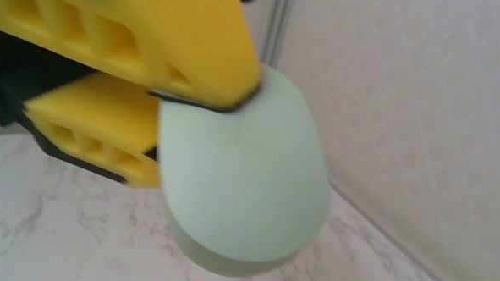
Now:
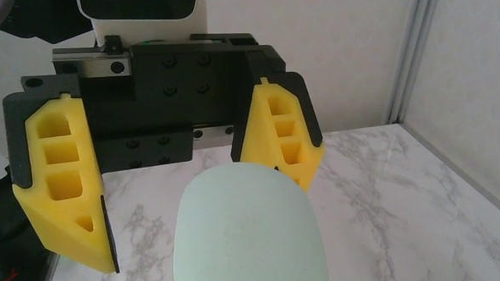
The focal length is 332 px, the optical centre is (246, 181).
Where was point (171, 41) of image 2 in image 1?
out of view
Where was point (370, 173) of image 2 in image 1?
hidden
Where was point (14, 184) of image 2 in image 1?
moved
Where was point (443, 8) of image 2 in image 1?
[295, 19]
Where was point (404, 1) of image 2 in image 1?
[264, 7]
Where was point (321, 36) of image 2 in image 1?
hidden
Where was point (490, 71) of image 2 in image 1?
[330, 77]
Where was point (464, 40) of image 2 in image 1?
[311, 49]
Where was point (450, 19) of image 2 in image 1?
[300, 30]
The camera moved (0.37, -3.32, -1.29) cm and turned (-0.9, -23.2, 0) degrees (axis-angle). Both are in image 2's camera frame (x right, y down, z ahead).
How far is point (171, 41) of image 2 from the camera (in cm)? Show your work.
In image 1: out of view, so can't triangulate
Estimated depth ≈ 16.4 cm
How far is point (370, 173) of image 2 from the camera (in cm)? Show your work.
In image 1: hidden, so can't triangulate
Estimated depth ≈ 63.2 cm
